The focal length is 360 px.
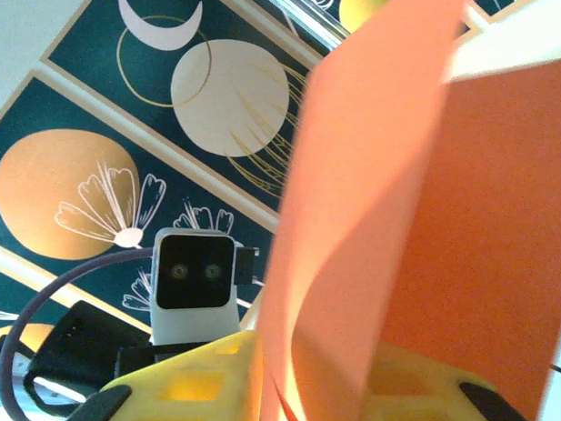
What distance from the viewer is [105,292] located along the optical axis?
0.698m

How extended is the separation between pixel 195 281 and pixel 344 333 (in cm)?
15.0

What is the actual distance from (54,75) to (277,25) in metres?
0.467

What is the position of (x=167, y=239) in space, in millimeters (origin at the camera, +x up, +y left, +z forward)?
(-15, 60, 190)

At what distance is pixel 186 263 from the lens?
195 mm

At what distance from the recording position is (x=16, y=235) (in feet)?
2.222

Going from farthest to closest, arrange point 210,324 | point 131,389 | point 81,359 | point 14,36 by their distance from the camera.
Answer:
point 14,36
point 81,359
point 210,324
point 131,389

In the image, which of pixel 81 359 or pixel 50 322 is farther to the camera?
pixel 50 322

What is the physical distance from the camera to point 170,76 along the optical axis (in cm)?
73.3

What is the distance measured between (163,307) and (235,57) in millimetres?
702

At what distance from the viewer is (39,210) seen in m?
0.686

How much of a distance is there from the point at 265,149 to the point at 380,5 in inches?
13.97

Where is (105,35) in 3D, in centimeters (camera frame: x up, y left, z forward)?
(34.7, 34.7, 71.1)

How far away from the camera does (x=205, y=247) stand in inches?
7.80

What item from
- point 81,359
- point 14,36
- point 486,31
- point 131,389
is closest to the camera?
point 131,389

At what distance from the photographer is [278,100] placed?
79.9 centimetres

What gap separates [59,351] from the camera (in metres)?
0.222

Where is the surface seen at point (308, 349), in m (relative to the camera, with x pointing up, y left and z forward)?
(-0.028, -0.006, 0.071)

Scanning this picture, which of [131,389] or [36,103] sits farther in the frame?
[36,103]

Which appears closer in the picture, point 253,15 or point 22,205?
point 22,205

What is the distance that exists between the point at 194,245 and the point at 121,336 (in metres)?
0.105

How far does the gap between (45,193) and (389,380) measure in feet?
2.566

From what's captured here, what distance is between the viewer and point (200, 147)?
0.761 meters
